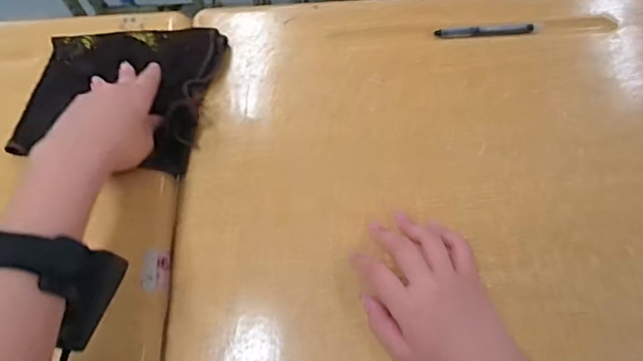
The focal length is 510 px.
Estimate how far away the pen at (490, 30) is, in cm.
53.2
